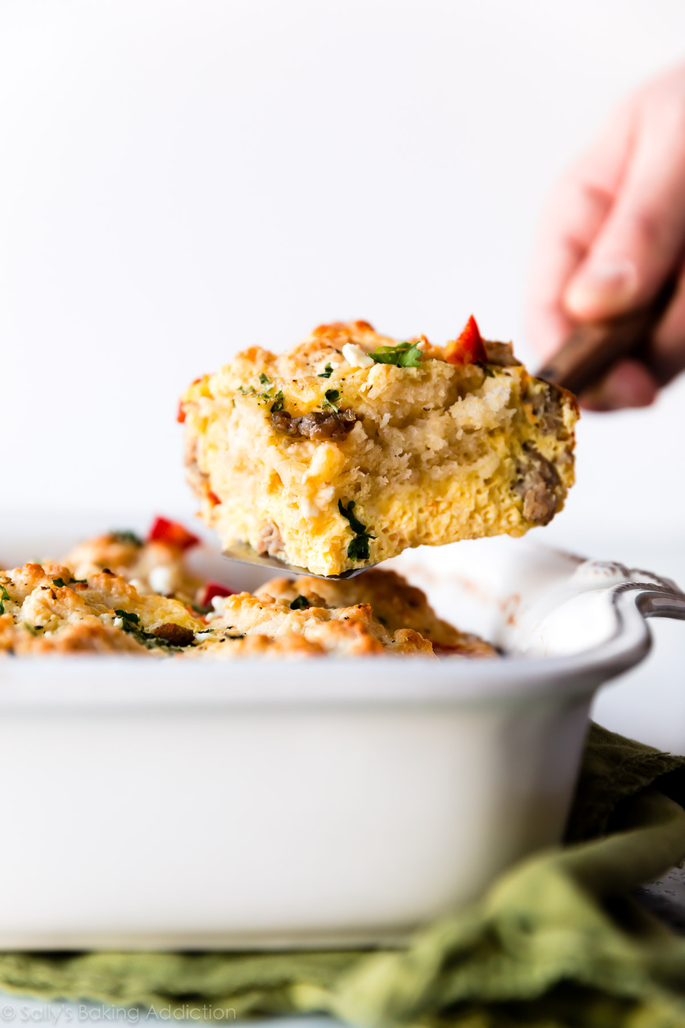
The crumbled sausage near (317, 424), length end to end in centimetres? Tell me briefly.
Roughly 2.0 cm at its longest.
What's the real length of the slice of casserole near (376, 445), longest dimension in centimetres? Tell me briefly.
8.8 cm end to end.
Depth reading at the slice of casserole near (376, 445) in centimetres? Tell me briefly.
It's 32.8 cm away.
